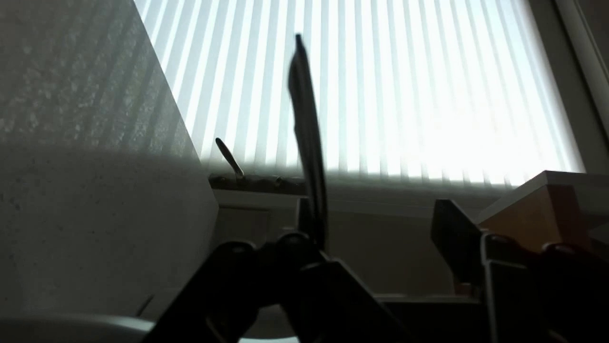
Assess if pixel (316,18) is at a larger distance from the camera than pixel (296,160). -> Yes.
If you stretched a string from the bright pleated blind at (371,85) straight to pixel (461,57), how long would it be? Use cm. -> 30.2 centimetres.
distance camera pixel (29,194)
Use cm. -> 18.5 centimetres.
